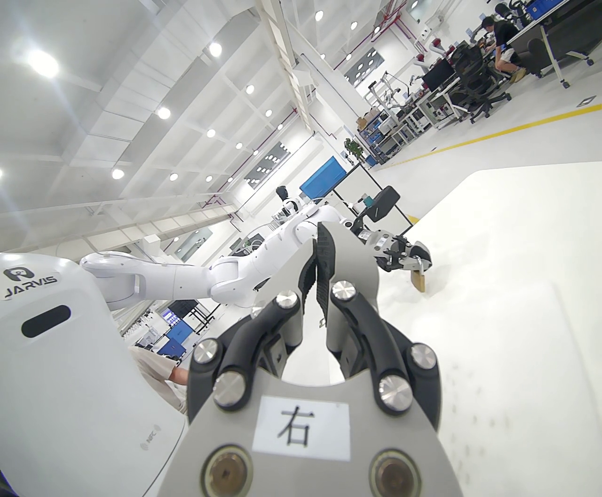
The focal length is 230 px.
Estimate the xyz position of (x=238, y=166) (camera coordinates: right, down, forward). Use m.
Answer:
(-1.646, -1.814, 5.997)

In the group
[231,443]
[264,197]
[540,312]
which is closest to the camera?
[231,443]

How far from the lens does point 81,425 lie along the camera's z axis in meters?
0.264

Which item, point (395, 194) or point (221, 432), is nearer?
point (221, 432)

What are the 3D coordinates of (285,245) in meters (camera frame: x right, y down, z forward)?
(-0.034, 0.024, 0.516)

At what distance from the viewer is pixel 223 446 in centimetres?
4.7

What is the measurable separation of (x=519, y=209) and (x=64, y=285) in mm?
768

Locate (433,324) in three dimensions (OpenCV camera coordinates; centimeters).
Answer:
(20.5, 13.8, 33.9)

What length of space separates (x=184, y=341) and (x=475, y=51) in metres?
6.961

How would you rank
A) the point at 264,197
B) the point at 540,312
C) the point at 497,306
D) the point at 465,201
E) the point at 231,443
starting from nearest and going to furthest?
the point at 231,443
the point at 540,312
the point at 497,306
the point at 465,201
the point at 264,197

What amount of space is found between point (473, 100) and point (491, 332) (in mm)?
4350

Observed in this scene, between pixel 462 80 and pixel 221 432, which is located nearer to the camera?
pixel 221 432

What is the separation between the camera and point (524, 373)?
0.201 metres

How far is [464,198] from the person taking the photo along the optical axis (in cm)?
54.2

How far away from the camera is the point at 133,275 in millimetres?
491

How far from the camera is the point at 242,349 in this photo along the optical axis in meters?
0.068

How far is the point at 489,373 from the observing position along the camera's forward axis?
22.6 centimetres

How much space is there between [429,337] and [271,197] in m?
5.535

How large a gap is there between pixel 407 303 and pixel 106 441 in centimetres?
51.9

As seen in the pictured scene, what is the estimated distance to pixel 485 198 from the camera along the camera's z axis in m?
0.474

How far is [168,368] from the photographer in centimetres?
85.5

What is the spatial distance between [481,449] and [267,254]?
0.452m

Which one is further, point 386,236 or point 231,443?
point 386,236
